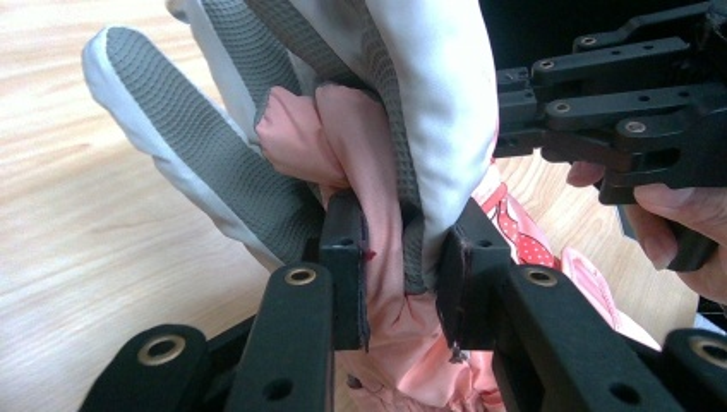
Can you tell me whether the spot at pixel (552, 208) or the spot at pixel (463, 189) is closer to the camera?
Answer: The closer one is the spot at pixel (463, 189).
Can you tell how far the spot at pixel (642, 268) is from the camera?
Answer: The spot at pixel (642, 268) sits about 14.5 inches away.
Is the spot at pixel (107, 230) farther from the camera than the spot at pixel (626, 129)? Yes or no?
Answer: Yes
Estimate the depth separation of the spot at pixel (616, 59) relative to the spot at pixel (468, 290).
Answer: About 2.3 inches.
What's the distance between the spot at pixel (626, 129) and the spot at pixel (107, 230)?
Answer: roughly 9.7 inches
